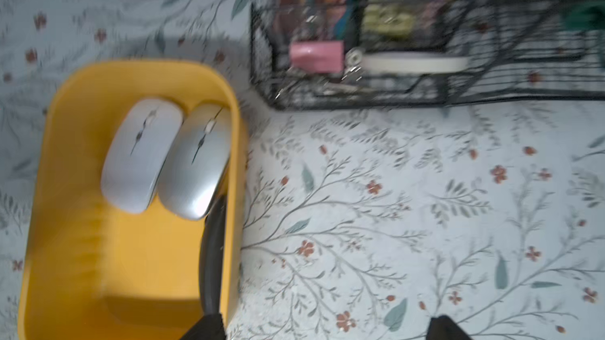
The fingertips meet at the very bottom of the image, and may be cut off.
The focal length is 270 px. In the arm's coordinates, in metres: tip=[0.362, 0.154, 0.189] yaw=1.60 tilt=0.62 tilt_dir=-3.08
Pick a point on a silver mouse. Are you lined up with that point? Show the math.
Silver mouse: pixel (198, 155)
Where the gripper would land if it went straight down: (334, 257)
Error right in the image ≈ -0.130 m
Error up in the image ≈ 0.093 m
Image right, in the arm's axes = (cos(yaw), sin(yaw)) = (cos(1.60), sin(1.60)) = (-0.029, 1.000)
Image up, in the arm's axes = (-sin(yaw), cos(yaw)) = (-1.000, -0.029)
Move = error right × image right + error up × image up = -0.130 × (-0.029, 1.000) + 0.093 × (-1.000, -0.029) = (-0.089, -0.133) m
Target = tip + move = (0.362, 0.154) + (-0.089, -0.133) = (0.273, 0.021) m
Distance to move = √((-0.089)² + (-0.133)²) = 0.160 m
Lined up (within 0.02 m)? 0.160 ≥ 0.02, so no
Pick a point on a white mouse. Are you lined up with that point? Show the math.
White mouse: pixel (142, 142)
Where the gripper would land if it went straight down: (334, 257)
Error right in the image ≈ -0.186 m
Error up in the image ≈ 0.104 m
Image right, in the arm's axes = (cos(yaw), sin(yaw)) = (cos(1.60), sin(1.60)) = (-0.029, 1.000)
Image up, in the arm's axes = (-sin(yaw), cos(yaw)) = (-1.000, -0.029)
Move = error right × image right + error up × image up = -0.186 × (-0.029, 1.000) + 0.104 × (-1.000, -0.029) = (-0.099, -0.189) m
Target = tip + move = (0.362, 0.154) + (-0.099, -0.189) = (0.263, -0.035) m
Distance to move = √((-0.099)² + (-0.189)²) = 0.213 m
Lined up (within 0.02 m)? 0.213 ≥ 0.02, so no
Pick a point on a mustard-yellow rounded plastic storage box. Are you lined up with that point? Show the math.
Mustard-yellow rounded plastic storage box: pixel (110, 296)
Where the gripper would land if it went straight down: (334, 257)
Error right in the image ≈ -0.223 m
Error up in the image ≈ -0.036 m
Image right, in the arm's axes = (cos(yaw), sin(yaw)) = (cos(1.60), sin(1.60)) = (-0.029, 1.000)
Image up, in the arm's axes = (-sin(yaw), cos(yaw)) = (-1.000, -0.029)
Move = error right × image right + error up × image up = -0.223 × (-0.029, 1.000) + (-0.036) × (-1.000, -0.029) = (0.042, -0.222) m
Target = tip + move = (0.362, 0.154) + (0.042, -0.222) = (0.404, -0.068) m
Distance to move = √(0.042² + (-0.222)²) = 0.226 m
Lined up (within 0.02 m)? 0.226 ≥ 0.02, so no
